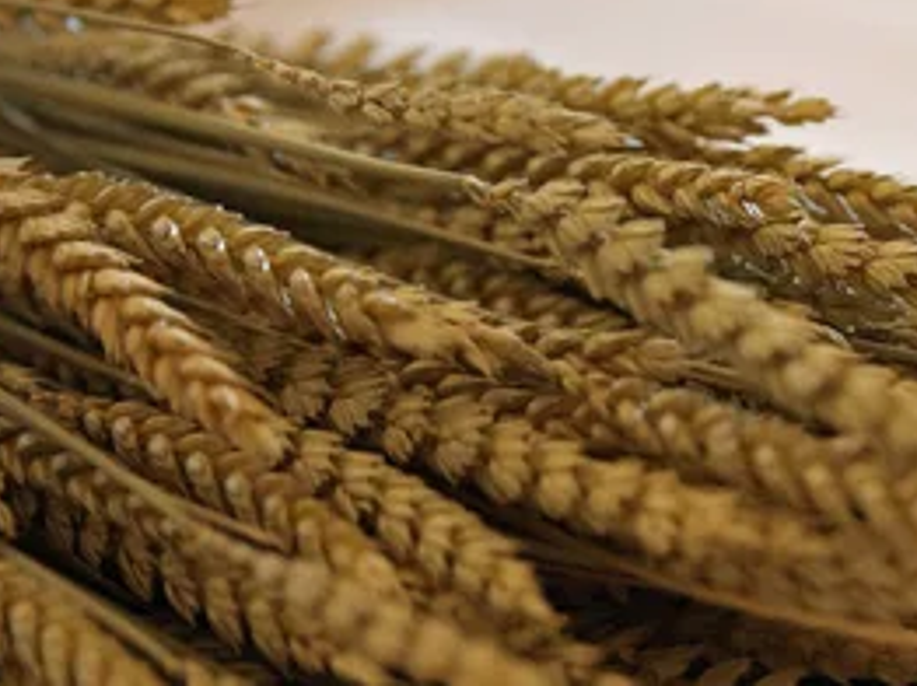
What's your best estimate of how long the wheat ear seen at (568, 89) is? 9.4 cm.
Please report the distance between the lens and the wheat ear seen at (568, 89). 60.9 cm.
